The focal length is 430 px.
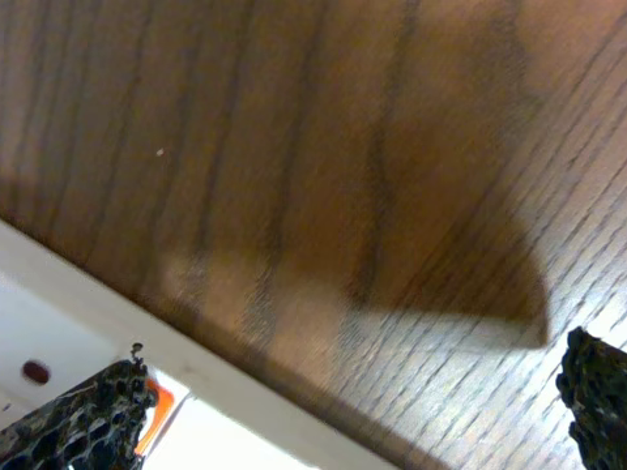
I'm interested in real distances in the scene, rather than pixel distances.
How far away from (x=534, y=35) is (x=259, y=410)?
0.112 m

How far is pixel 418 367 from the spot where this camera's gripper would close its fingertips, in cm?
3.0

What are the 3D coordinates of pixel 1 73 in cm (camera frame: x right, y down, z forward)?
(-8.3, -4.3, 11.7)

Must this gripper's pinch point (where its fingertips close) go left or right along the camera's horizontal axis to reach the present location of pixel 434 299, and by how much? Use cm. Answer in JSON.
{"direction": "right", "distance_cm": 2.7}

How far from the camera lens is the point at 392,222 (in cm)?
10.6

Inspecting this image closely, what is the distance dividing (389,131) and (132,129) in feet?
0.220

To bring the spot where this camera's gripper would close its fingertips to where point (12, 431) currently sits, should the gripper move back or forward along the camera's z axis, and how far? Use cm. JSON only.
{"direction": "back", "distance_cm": 2.7}

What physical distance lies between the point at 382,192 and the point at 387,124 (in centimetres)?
1.6

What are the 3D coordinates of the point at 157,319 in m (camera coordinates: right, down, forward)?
(-0.045, 0.024, 0.124)

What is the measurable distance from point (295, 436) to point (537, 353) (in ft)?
0.218

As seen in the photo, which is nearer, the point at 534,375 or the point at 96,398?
the point at 96,398

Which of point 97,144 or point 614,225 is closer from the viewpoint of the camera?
point 614,225

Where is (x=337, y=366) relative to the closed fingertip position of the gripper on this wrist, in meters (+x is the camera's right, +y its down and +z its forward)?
(0.002, 0.002, 0.023)

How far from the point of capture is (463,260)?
104 millimetres

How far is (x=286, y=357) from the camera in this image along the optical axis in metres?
0.120

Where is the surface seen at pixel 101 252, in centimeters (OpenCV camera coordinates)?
(-6.0, 0.5, 12.3)

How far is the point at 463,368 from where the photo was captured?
0.111 m

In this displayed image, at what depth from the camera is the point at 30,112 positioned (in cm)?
11.8

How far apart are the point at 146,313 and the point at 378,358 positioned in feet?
0.216

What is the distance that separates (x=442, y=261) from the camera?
105mm

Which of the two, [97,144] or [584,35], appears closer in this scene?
[584,35]

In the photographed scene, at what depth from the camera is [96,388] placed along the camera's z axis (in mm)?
82

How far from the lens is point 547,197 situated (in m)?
0.097

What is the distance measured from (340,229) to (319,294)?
0.019 m

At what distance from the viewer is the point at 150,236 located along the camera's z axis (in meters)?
0.119
